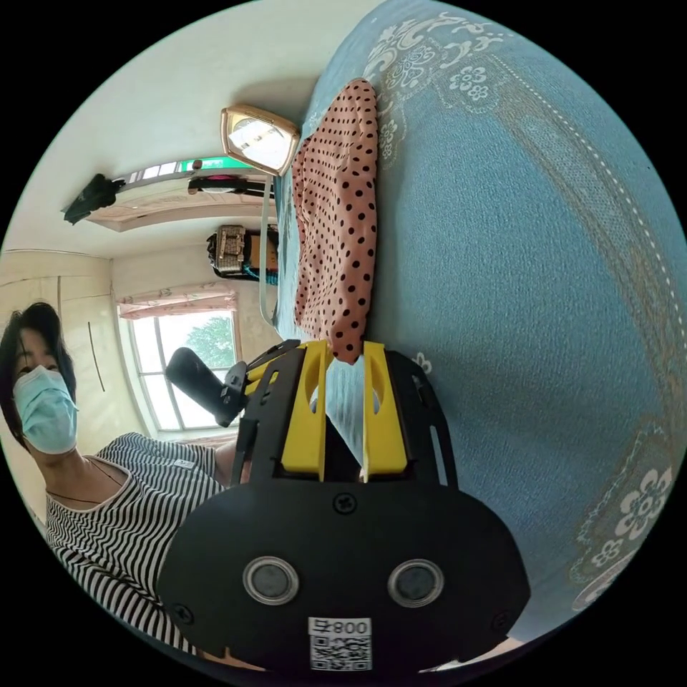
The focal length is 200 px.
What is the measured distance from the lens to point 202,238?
231.3cm

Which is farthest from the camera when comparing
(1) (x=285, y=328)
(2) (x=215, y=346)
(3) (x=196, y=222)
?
(2) (x=215, y=346)

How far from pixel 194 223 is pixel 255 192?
4.867 feet

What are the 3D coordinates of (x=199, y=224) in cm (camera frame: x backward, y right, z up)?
(-177.2, -179.6, 153.1)

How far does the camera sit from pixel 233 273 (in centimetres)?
234.7

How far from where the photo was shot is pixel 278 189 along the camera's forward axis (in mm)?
919

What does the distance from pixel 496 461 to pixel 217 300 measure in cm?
369.1

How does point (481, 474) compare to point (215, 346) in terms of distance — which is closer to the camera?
point (481, 474)

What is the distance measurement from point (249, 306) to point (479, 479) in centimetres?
362.0

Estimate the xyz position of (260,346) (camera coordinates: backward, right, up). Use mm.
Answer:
(-3484, -1583, 78)

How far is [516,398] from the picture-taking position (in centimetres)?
7.4

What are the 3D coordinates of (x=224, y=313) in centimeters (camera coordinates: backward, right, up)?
(-312.6, -214.8, 63.9)

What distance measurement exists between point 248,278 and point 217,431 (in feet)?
11.605

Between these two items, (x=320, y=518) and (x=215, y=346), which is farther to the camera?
(x=215, y=346)

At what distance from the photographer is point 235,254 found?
2097 millimetres

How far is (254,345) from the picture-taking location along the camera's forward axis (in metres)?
3.437

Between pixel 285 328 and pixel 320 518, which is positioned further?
pixel 285 328

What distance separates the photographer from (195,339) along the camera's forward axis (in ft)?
10.227

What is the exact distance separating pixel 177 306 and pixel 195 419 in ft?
8.653

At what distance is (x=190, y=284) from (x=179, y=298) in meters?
0.299

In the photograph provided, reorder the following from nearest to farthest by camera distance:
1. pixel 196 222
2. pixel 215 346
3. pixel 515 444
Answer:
pixel 515 444
pixel 196 222
pixel 215 346

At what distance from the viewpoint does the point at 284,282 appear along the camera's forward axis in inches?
34.59

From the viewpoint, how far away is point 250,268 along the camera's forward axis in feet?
7.661
